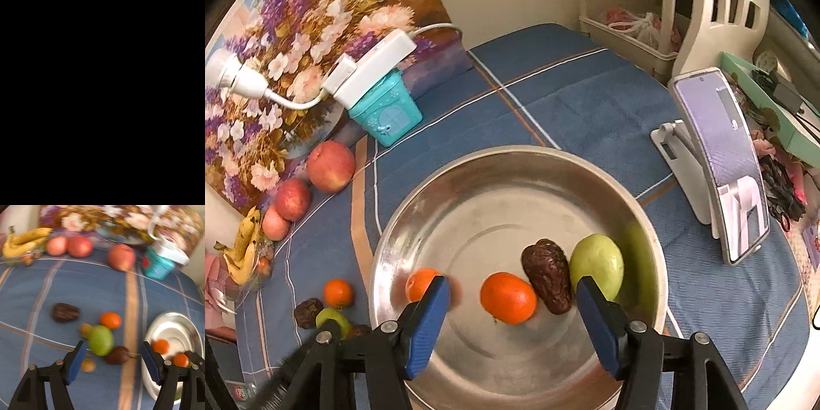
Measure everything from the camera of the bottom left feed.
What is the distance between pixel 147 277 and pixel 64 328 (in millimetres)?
272

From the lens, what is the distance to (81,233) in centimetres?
26.3

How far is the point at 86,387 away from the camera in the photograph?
13.7cm

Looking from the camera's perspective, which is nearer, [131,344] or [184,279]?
[131,344]

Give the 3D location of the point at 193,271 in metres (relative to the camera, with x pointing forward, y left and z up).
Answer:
(0.342, -0.462, 0.207)

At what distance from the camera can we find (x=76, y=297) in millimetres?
211

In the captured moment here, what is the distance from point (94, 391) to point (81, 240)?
0.355 m

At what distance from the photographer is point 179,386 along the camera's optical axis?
0.141 metres

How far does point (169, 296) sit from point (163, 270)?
83mm

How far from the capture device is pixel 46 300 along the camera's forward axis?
199 mm

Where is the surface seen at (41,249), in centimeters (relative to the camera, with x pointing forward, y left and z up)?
(23.9, 19.7, 18.7)

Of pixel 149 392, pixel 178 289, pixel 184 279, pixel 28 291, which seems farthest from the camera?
pixel 184 279

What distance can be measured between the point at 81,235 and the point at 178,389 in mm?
538

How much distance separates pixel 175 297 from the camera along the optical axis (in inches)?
10.65

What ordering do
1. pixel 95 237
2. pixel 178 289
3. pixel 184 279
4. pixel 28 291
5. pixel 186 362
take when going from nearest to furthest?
pixel 186 362 → pixel 28 291 → pixel 95 237 → pixel 178 289 → pixel 184 279

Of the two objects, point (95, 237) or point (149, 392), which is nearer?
point (149, 392)

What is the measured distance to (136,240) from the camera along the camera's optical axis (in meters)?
0.263

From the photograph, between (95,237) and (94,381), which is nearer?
(94,381)

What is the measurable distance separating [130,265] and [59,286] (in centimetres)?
18.7

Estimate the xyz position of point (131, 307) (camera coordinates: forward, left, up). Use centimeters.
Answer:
(21.7, -6.5, 0.1)

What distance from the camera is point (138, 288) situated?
246 mm

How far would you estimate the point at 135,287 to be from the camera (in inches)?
9.68

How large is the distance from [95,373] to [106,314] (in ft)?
0.362
